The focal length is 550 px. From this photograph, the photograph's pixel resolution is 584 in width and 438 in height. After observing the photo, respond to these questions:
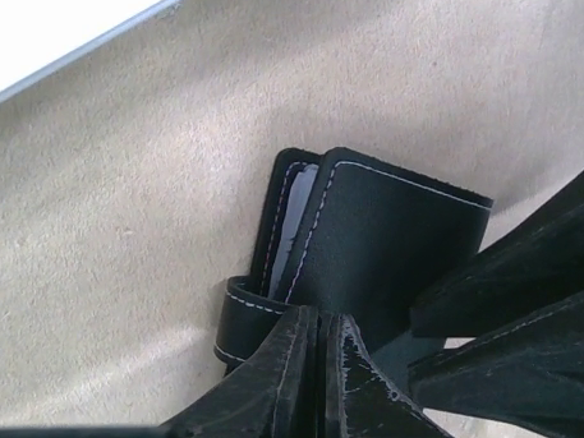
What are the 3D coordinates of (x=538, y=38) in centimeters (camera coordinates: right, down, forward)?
(9.2, -6.7, 19.7)

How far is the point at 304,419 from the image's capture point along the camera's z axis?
10.1cm

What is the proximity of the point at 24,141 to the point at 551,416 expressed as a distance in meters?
0.153

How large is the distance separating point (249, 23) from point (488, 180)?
0.106 metres

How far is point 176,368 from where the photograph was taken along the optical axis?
0.173 meters

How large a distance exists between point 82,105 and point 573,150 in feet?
0.601

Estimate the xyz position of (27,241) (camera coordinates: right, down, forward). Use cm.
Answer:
(-6.8, 0.6, 15.0)

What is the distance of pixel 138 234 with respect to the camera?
16.0cm

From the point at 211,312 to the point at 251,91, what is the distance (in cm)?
6.8

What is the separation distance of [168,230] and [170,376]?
4.7 centimetres

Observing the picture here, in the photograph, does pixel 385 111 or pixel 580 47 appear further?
pixel 580 47

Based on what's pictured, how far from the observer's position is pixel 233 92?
0.528ft

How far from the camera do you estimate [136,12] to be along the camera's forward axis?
0.089 meters

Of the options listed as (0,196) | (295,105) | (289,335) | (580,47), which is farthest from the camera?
(580,47)

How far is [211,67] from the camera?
0.516 ft

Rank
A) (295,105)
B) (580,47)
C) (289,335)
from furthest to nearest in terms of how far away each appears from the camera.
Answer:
(580,47)
(295,105)
(289,335)

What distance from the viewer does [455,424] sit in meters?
0.228

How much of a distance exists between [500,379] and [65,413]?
4.82 inches

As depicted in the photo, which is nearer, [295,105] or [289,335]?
[289,335]

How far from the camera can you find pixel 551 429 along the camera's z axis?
139 millimetres

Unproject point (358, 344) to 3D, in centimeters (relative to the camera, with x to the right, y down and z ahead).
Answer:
(1.4, 2.6, 11.4)

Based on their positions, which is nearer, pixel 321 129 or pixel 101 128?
pixel 101 128

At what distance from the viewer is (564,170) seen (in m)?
0.217
